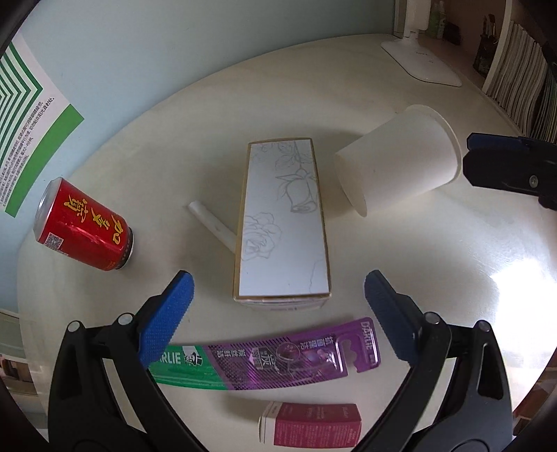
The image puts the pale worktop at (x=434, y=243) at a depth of 6 inches.
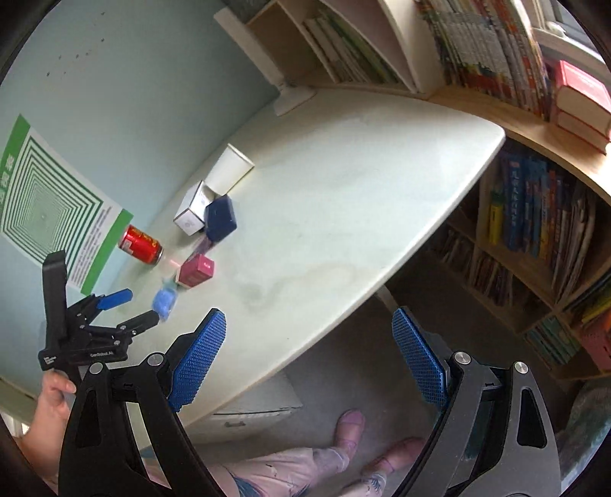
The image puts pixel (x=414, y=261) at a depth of 35 inches.
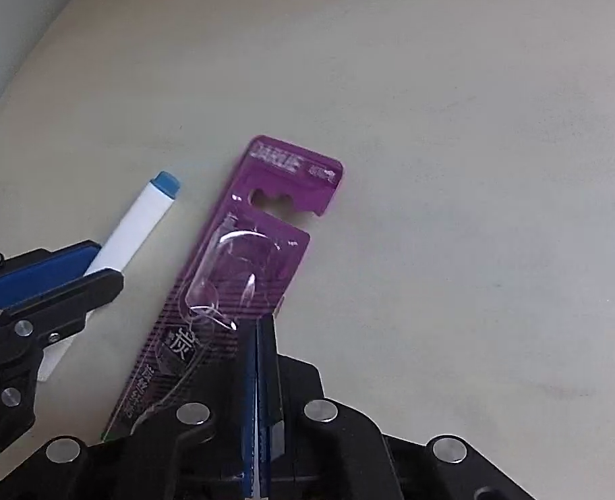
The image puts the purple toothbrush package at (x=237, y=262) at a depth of 6 inches.
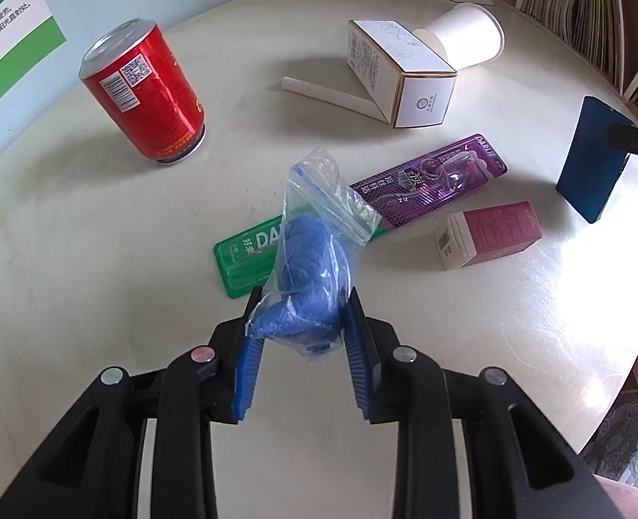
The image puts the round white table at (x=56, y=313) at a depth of 7 inches.
